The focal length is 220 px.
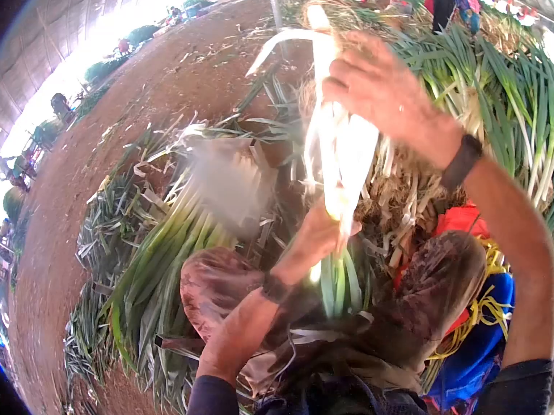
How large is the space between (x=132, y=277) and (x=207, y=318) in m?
0.298

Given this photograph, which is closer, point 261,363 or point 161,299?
point 261,363

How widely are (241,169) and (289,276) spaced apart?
545 mm

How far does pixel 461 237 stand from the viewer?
31.2 cm

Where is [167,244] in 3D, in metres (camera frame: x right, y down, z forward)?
(-0.328, 0.109, 0.601)

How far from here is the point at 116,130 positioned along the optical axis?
2.053m

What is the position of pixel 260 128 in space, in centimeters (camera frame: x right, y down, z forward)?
(-10.6, -46.3, 124.6)

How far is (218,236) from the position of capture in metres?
0.628

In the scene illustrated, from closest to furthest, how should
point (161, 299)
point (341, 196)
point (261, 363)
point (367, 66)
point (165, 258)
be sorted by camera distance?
1. point (367, 66)
2. point (341, 196)
3. point (261, 363)
4. point (161, 299)
5. point (165, 258)

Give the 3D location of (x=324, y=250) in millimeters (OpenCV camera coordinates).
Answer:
(68, 63, 314)

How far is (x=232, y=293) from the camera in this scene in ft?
1.352

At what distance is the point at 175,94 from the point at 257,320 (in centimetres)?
227.1

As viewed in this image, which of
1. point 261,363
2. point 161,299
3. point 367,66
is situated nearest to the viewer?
point 367,66

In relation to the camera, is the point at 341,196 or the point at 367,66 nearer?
the point at 367,66

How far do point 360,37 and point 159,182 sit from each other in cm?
144.3

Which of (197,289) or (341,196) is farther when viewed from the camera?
(197,289)

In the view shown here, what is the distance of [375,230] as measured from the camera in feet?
2.517

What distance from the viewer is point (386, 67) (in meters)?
0.169

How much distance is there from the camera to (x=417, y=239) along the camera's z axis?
719 mm

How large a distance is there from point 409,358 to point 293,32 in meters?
0.619

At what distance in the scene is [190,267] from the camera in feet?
1.359

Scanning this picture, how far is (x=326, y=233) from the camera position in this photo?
0.320 m

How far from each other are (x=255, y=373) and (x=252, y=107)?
142.9 centimetres
